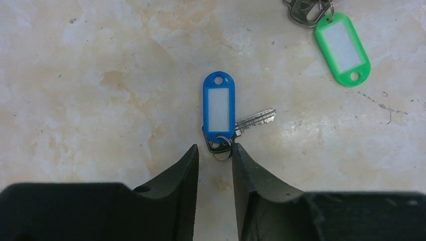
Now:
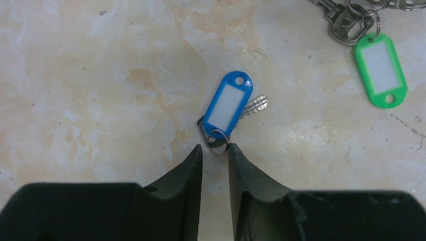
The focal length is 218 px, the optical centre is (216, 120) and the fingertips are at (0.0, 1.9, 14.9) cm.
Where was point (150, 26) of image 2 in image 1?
[119, 29]
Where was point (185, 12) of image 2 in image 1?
[150, 12]
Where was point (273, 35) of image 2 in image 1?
[236, 26]
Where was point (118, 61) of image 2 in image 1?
[91, 65]
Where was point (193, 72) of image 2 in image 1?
[163, 69]
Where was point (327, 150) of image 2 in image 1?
[299, 133]
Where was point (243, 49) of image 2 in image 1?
[209, 42]
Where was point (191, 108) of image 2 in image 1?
[164, 104]
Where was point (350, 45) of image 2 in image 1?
[311, 27]
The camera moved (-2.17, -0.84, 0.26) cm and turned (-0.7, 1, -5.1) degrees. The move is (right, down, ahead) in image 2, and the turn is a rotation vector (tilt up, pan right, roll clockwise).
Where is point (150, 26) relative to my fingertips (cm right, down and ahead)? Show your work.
Same point in image 1: (119, 29)
Lens distortion: small
With the camera's turn undone = (119, 29) rotated by (0.7, -1, 5.1) degrees = (123, 17)
Shift in x = 123 - 150 = -27 px
Pixels from centre = 123 - 216 = -93 px
Depth = (focal length * move right - pixels from centre * move ahead) / shift = (218 * (-2.17) - (-93) * 0.26) / (-27) = (-473.06 - (-24.18)) / (-27) = -448.88 / (-27) = 16.6 cm
Right of the camera = (x - centre x) * depth / focal length = (150 - 216) * 16.6 / 218 = -5.0 cm
Down from the camera = (y - centre y) * depth / focal length = (26 - 120) * 16.6 / 218 = -7.2 cm
Offset = (right, down, depth) - fingertips = (-5.0, -7.2, 16.6) - (0.0, 1.9, 14.9) = (-5.0, -9.1, 1.7) cm
Between the fingers? no
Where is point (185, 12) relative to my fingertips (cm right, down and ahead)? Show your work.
Same point in image 1: (150, 12)
Lens distortion: small
With the camera's turn undone = (150, 12) rotated by (0.7, -1, 5.1) degrees = (156, 2)
Shift in x = 156 - 185 = -29 px
Pixels from centre = 156 - 216 = -60 px
Depth = (focal length * move right - pixels from centre * move ahead) / shift = (218 * (-2.17) - (-60) * 0.26) / (-29) = (-473.06 - (-15.6)) / (-29) = -457.46 / (-29) = 15.8 cm
Right of the camera = (x - centre x) * depth / focal length = (185 - 216) * 15.8 / 218 = -2.2 cm
Down from the camera = (y - centre y) * depth / focal length = (12 - 120) * 15.8 / 218 = -7.8 cm
Offset = (right, down, depth) - fingertips = (-2.2, -7.8, 15.8) - (0.0, 1.9, 14.9) = (-2.2, -9.7, 0.9) cm
Between the fingers? no
